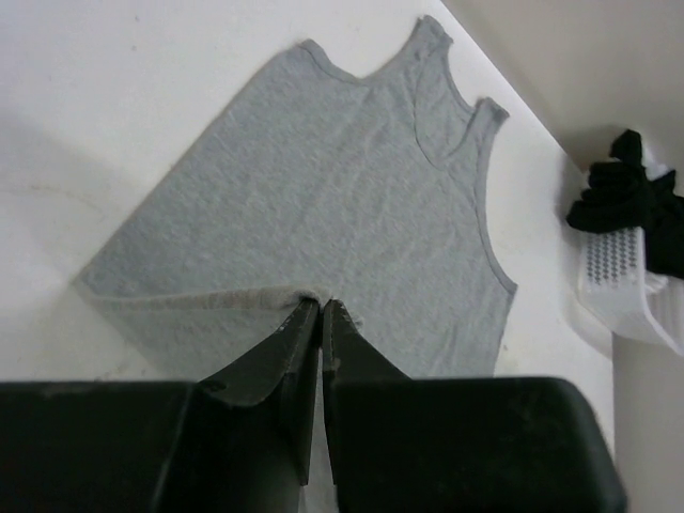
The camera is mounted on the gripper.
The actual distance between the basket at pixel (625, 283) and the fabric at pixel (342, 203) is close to 519 millimeters.
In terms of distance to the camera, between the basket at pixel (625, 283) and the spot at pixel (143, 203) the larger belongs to the basket at pixel (625, 283).
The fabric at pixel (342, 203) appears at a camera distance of 397 millimeters.
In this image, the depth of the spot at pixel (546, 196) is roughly 691 millimeters.
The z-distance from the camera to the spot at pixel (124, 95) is 285 millimeters.
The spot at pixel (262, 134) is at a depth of 352 millimeters.
